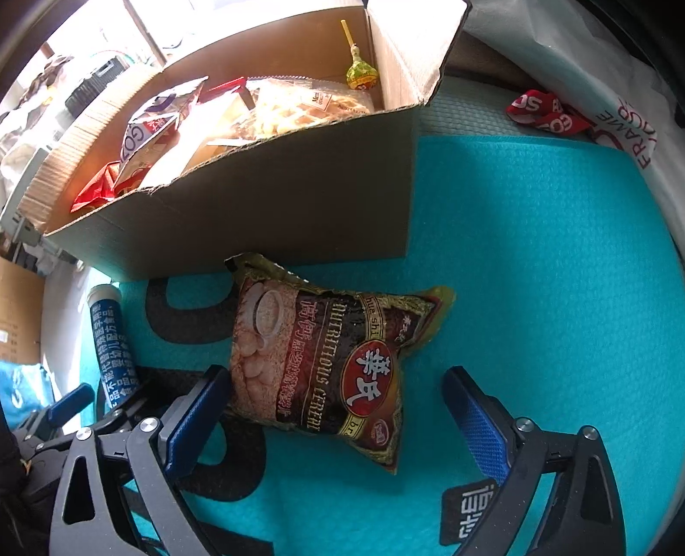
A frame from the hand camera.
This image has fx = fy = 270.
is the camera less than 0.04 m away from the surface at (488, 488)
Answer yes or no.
no
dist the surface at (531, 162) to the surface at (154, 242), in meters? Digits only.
0.245
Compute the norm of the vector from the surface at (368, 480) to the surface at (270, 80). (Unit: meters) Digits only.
0.241
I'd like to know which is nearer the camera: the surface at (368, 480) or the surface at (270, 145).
surface at (270, 145)
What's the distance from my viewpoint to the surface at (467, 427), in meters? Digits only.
0.080
